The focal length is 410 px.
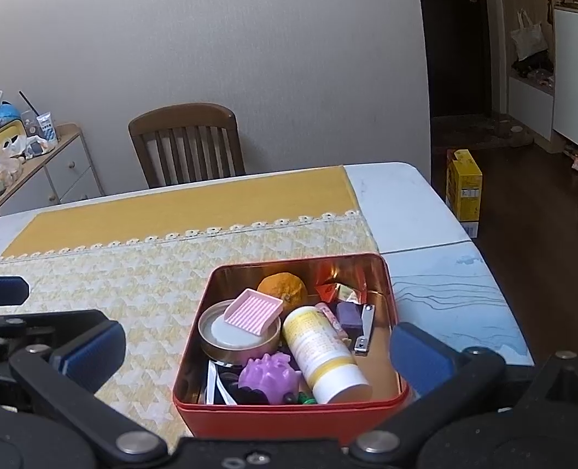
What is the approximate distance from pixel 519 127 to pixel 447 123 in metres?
0.559

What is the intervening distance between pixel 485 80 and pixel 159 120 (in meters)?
2.612

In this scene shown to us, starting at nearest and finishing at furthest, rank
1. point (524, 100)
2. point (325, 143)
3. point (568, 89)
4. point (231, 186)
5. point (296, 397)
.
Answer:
point (296, 397) → point (231, 186) → point (325, 143) → point (568, 89) → point (524, 100)

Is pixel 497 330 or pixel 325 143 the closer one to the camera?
pixel 497 330

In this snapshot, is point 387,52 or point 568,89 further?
point 568,89

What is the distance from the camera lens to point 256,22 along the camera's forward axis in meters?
1.211

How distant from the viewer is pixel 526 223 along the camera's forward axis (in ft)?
5.716

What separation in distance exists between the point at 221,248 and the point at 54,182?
89.7 centimetres

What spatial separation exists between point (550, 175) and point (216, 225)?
88.58 inches

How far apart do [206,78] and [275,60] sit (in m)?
0.244

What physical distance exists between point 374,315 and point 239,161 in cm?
95.2

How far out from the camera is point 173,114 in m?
1.299

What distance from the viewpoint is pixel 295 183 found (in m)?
0.714

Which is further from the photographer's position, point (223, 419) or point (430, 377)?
point (223, 419)

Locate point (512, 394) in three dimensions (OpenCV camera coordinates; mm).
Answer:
(53, 37, 80)

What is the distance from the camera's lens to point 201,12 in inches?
46.56

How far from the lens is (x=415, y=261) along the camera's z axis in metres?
0.493

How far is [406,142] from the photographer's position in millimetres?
1450

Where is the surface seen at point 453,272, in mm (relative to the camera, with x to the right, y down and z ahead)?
(199, 46, 463)

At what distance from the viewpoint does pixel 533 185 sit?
201.3 cm

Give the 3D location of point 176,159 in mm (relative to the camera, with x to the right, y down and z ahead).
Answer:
(-405, -274, 1421)

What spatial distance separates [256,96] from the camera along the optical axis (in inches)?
53.01

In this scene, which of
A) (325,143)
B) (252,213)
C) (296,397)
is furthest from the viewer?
(325,143)
